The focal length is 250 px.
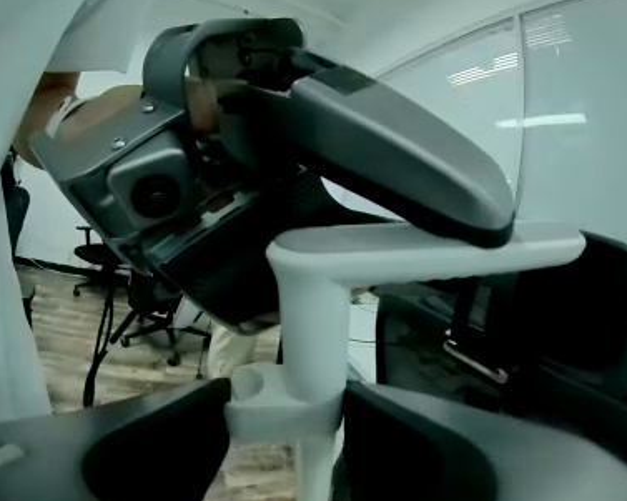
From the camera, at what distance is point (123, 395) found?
1035mm

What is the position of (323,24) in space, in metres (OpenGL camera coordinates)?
(0.191, 2.757, -2.508)

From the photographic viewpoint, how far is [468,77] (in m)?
1.117

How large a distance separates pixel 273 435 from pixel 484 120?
57.00 inches

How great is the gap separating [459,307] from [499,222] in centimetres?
24.1

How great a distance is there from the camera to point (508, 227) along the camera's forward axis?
0.267 ft

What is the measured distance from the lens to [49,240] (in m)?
1.861

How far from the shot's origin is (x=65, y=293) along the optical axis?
1694 mm

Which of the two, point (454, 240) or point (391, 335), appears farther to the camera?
point (391, 335)

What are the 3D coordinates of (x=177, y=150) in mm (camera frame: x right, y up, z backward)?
(-56, 42, -92)

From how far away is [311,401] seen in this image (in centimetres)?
6.6

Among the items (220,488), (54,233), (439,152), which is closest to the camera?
(439,152)

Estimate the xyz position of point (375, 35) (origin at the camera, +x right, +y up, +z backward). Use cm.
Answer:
(59.7, 192.4, -188.2)

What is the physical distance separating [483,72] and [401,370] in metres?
1.455

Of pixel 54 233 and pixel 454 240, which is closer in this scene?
pixel 454 240

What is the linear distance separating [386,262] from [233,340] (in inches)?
50.79

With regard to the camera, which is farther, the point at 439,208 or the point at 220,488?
the point at 220,488

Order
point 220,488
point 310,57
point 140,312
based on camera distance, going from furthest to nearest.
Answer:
point 140,312
point 220,488
point 310,57

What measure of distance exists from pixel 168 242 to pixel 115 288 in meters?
2.816

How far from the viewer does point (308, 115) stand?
9.2 cm

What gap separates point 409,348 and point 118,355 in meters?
1.770

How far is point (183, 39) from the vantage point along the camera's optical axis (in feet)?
0.293

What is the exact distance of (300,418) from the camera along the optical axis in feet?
0.216
